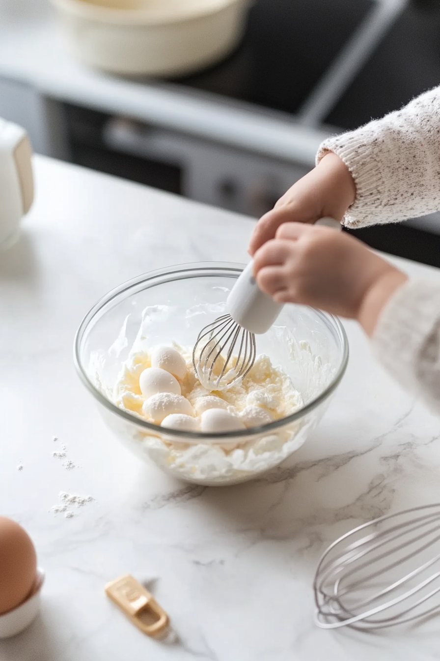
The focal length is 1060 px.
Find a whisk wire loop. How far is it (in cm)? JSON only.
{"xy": [223, 353], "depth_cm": 88.4}
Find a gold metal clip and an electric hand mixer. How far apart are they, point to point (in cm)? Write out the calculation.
Gold metal clip: at (138, 605), depth ≈ 71.8 cm
Electric hand mixer: at (237, 331), depth ≈ 82.7 cm
Gap in the image plane ≈ 19.8 cm
Depth gap = 82.7 − 71.8 = 10.9 cm
Distance = √(gap in the image plane² + depth gap²) = √(19.8² + 10.9²) = 22.6 cm
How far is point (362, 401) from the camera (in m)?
0.870
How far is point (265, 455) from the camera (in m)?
0.758
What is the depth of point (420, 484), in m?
0.798
